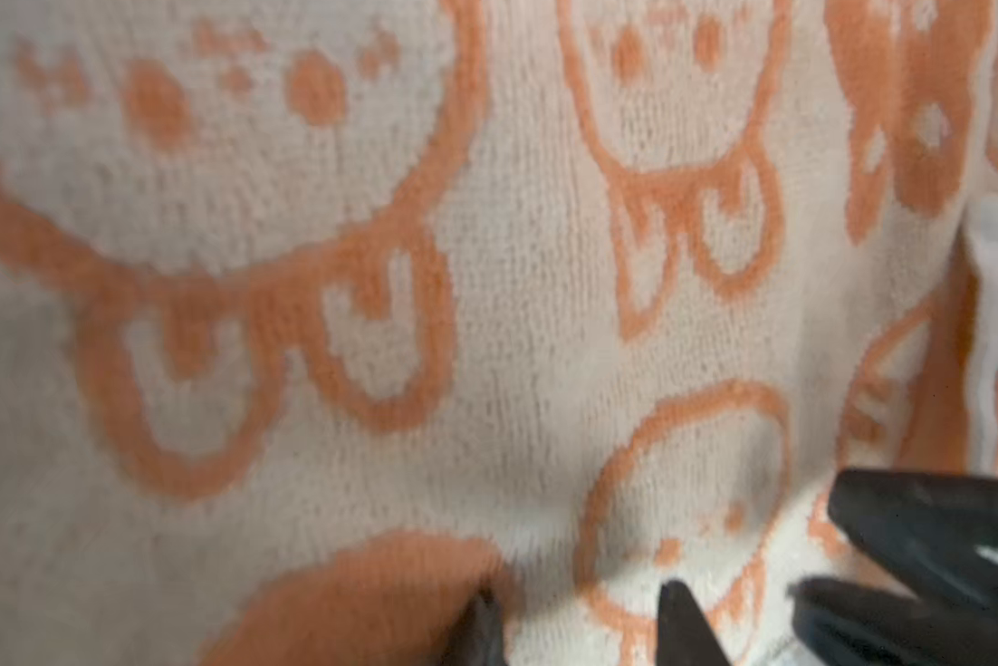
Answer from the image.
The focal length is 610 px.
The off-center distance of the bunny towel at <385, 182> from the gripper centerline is 0.022 m to the left.
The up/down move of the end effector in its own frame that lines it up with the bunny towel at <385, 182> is 0.065 m up.
